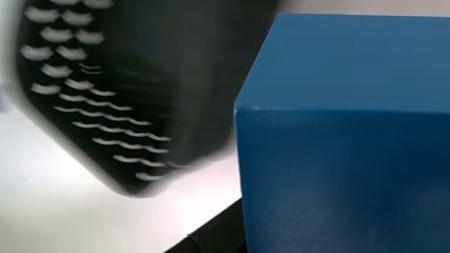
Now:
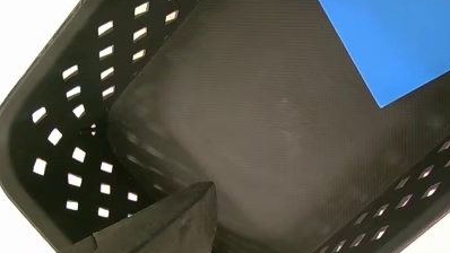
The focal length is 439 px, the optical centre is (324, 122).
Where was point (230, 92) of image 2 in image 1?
[167, 11]
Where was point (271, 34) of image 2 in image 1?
out of view
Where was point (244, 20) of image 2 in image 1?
out of view
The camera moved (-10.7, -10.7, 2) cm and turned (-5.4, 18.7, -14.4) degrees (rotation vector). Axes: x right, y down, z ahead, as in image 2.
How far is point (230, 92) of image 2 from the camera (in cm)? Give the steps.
In image 1: (167, 11)
Lens distortion: small
With the camera's turn undone = (167, 11) rotated by (5.4, -18.7, 14.4) degrees = (18, -125)
Parallax in y = -125 - 92 = -217 px
Pixels from centre = -125 - 122 = -247 px
Depth = (focal length × move down - pixels from centre × move ahead) / parallax = (439 × (-10.7) - (-247) × 2) / (-217) = (-4697.3 - (-494)) / (-217) = -4203.3 / (-217) = 19.4 cm
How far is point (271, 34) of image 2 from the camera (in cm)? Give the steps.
In image 1: out of view, so can't triangulate
Estimated depth ≈ 18.4 cm
